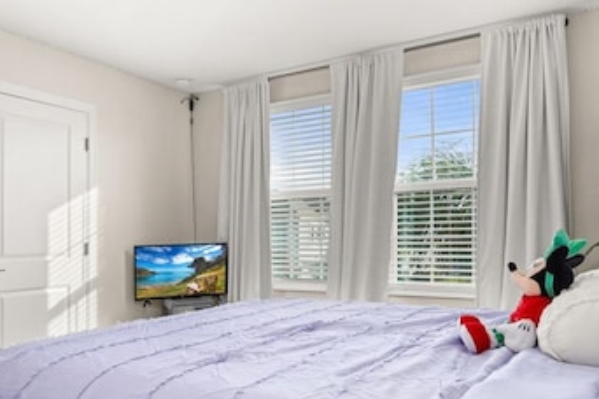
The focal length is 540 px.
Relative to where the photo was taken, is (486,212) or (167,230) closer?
(486,212)

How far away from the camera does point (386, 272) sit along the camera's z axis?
387cm

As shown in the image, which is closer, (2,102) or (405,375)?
(405,375)

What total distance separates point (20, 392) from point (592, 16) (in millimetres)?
3693

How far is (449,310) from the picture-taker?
7.82 ft

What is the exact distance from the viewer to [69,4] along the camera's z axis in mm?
3214

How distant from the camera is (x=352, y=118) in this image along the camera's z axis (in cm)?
411

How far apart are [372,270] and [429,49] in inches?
63.1

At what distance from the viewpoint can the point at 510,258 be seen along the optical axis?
341cm

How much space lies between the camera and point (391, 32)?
3.75 meters

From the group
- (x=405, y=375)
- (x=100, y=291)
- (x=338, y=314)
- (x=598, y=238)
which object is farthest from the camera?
(x=100, y=291)

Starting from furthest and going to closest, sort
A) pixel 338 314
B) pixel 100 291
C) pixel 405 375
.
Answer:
pixel 100 291, pixel 338 314, pixel 405 375

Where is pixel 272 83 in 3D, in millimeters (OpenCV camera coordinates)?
(-237, -959, 4648)

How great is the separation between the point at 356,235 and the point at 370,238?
0.12 meters

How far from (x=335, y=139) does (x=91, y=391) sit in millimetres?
3171

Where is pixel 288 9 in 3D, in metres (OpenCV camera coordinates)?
(-0.08, -1.12, 3.37)

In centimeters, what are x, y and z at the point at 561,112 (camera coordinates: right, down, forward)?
(159, -51, 344)

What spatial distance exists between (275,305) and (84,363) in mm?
1288

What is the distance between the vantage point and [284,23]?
357cm

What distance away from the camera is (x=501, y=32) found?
3.64m

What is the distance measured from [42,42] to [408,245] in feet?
9.68

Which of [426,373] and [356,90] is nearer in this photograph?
[426,373]

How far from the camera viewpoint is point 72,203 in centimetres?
387
